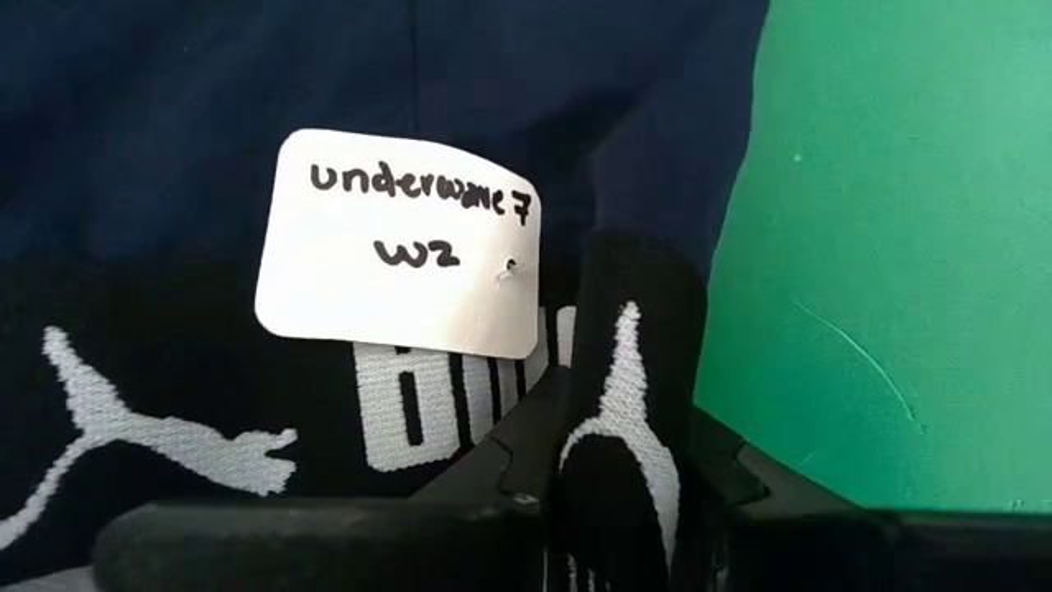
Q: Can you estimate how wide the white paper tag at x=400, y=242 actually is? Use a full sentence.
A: Side to side, the width of the white paper tag at x=400, y=242 is about 52 mm.
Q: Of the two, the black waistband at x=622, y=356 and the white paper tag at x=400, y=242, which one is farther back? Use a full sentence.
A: Depth comparison of the black waistband at x=622, y=356 and the white paper tag at x=400, y=242: the farther is the white paper tag.
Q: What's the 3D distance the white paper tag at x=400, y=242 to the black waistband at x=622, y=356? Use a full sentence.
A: Taking depth into account, the white paper tag at x=400, y=242 and the black waistband at x=622, y=356 are 54 mm apart.
